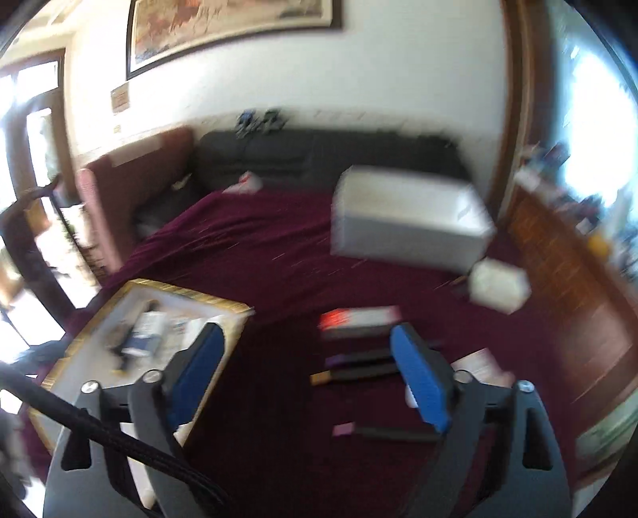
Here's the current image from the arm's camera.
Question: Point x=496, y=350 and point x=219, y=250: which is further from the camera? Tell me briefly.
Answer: Point x=219, y=250 is more distant.

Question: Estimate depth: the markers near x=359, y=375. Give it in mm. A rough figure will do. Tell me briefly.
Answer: Roughly 261 mm from the viewpoint.

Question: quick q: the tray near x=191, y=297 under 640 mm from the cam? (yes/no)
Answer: Yes

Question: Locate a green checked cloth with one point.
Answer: I don't see any green checked cloth in this image.

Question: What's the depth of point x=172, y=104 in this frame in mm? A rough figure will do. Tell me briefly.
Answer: About 1465 mm.

